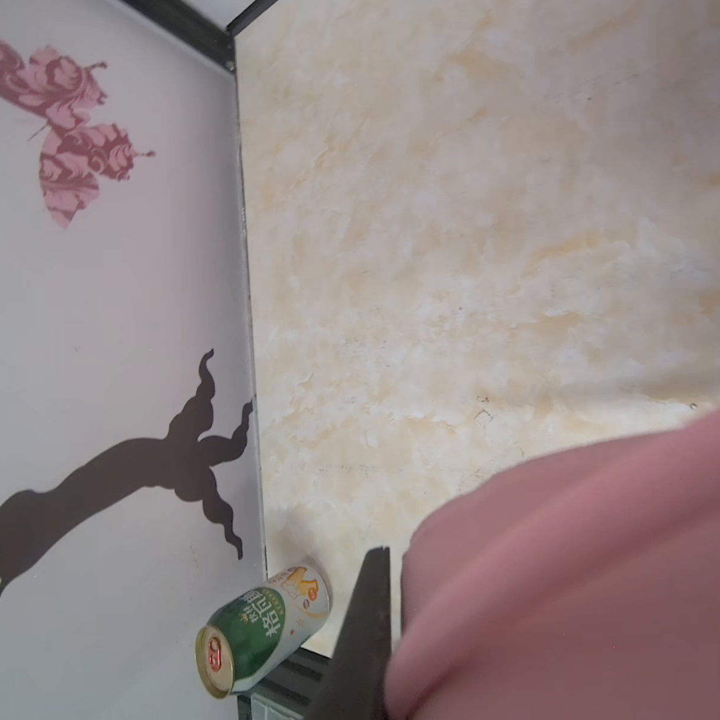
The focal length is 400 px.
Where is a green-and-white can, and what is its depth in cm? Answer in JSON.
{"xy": [269, 621], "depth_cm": 35.6}
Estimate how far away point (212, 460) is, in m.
0.511
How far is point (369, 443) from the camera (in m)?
0.398
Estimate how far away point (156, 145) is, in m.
0.495
